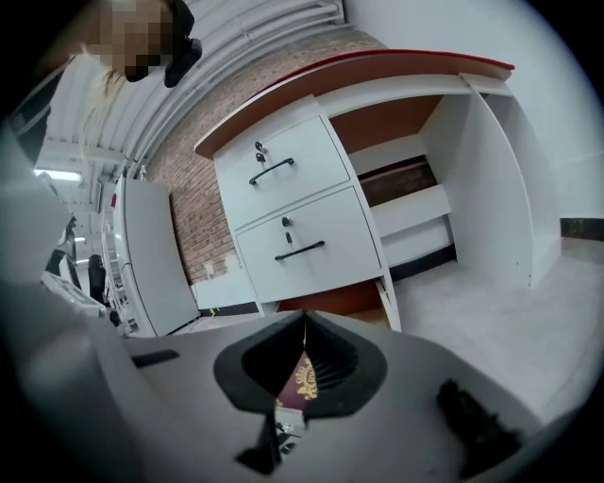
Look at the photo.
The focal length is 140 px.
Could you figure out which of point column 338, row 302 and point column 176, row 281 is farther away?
point column 176, row 281

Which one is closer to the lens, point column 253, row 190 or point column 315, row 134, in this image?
point column 315, row 134

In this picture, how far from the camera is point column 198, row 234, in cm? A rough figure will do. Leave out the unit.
115

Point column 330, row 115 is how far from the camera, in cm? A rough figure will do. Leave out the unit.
27

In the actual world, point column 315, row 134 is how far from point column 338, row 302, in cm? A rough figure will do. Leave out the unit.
42

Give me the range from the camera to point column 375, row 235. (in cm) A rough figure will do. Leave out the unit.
25

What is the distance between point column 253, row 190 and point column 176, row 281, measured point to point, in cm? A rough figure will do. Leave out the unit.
144

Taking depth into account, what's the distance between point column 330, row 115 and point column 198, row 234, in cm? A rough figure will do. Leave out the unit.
139

